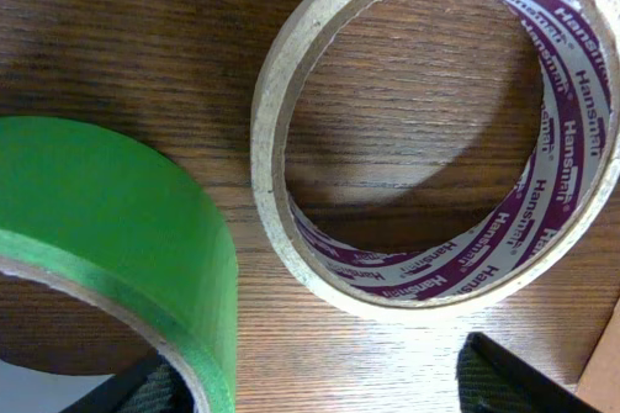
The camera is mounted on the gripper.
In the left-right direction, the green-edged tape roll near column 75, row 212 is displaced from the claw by 4.0 cm to the left.
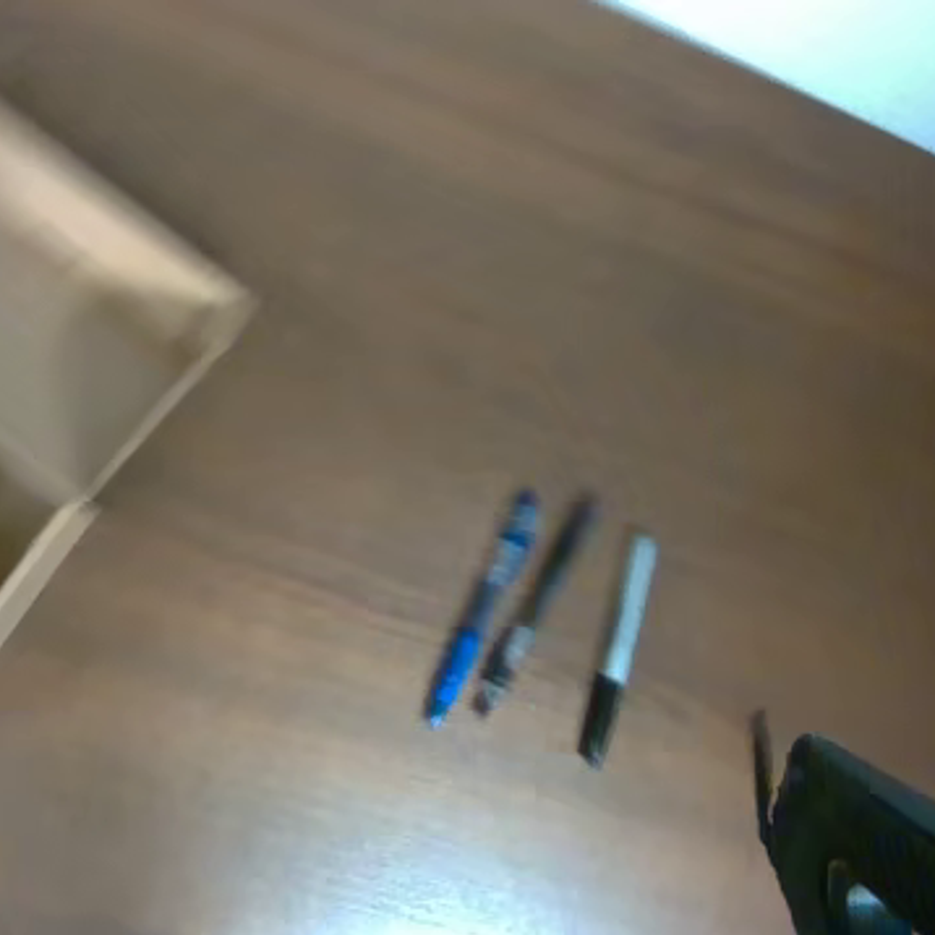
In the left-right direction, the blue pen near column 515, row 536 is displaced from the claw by 8.8 cm to the right.
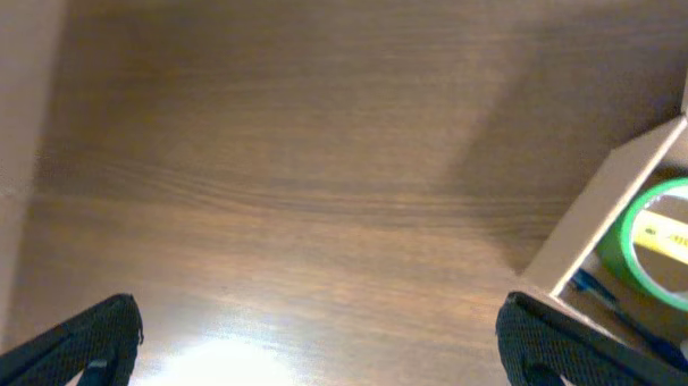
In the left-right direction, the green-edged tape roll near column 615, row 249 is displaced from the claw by 21.4 cm to the right.
